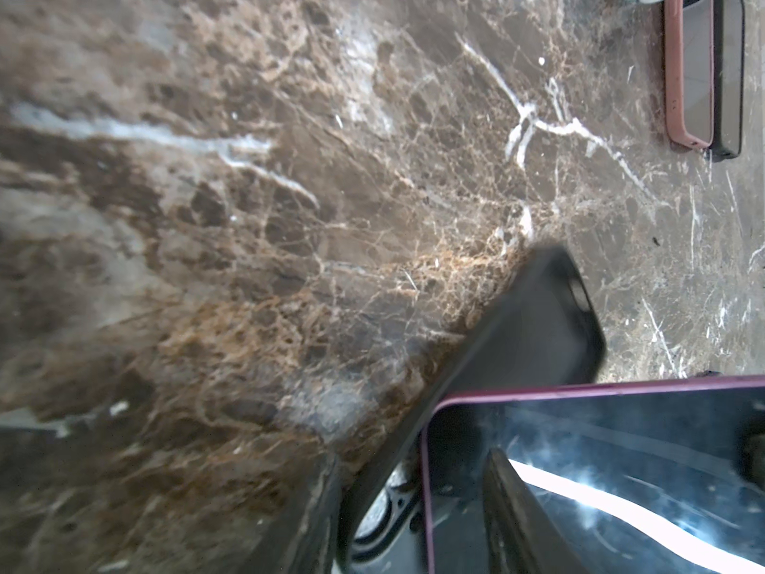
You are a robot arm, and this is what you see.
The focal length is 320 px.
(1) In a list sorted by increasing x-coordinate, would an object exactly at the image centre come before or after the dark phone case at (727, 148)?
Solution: before
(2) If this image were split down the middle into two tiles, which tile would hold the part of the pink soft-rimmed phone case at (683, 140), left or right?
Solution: right
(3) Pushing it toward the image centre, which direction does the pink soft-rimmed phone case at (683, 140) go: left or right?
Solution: left
